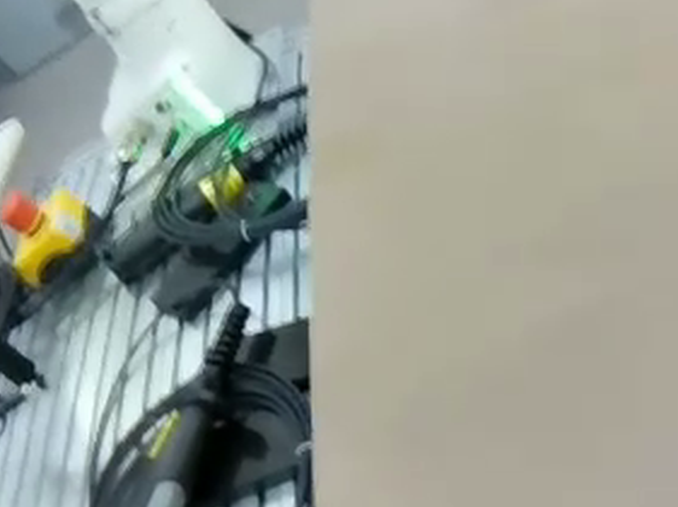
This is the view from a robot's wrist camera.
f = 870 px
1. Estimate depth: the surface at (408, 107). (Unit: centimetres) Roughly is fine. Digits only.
52
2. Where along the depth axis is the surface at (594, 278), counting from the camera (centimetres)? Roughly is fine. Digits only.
36
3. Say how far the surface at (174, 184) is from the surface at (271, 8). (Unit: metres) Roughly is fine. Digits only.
2.18
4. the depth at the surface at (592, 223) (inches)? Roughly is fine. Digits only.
15
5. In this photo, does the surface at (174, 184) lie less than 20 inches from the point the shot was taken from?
No
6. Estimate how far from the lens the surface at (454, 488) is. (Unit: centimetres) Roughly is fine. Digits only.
33
